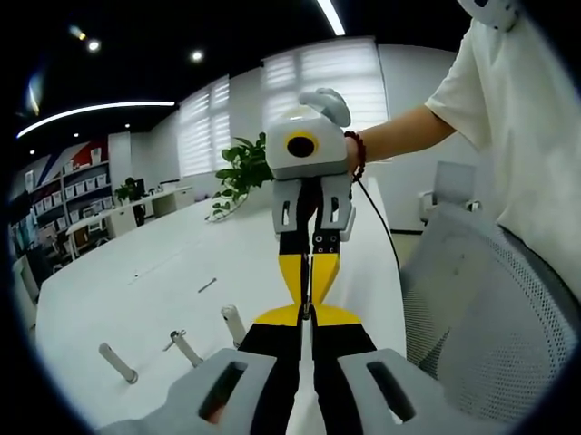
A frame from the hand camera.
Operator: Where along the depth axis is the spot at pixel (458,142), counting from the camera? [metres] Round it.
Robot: 1.6 m
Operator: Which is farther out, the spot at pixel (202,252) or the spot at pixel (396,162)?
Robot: the spot at pixel (396,162)
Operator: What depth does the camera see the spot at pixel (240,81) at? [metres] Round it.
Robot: 2.5 m
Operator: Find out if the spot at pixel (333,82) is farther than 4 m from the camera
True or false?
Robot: false
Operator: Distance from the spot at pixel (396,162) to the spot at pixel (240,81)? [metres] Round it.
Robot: 2.8 m
